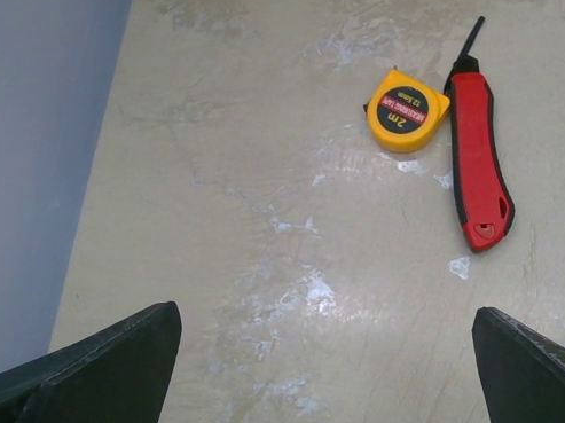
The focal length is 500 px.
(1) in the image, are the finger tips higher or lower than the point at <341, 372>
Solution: The finger tips are higher in the image.
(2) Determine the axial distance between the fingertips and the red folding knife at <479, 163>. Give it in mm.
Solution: 203 mm from the fingertips.
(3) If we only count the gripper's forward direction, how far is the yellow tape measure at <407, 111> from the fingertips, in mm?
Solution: Approx. 246 mm.
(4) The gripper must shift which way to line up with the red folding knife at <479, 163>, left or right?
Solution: Right, no doubt.
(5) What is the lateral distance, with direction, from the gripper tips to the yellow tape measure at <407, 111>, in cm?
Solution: Something like 5.2 cm right.
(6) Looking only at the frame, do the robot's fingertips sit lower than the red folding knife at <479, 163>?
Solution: Yes.
